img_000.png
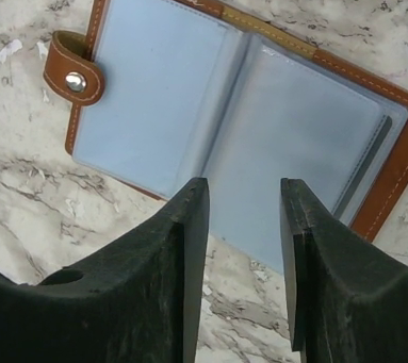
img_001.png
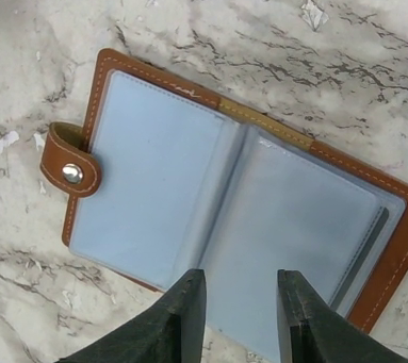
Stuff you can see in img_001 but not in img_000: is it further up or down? up
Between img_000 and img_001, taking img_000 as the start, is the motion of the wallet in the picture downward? yes
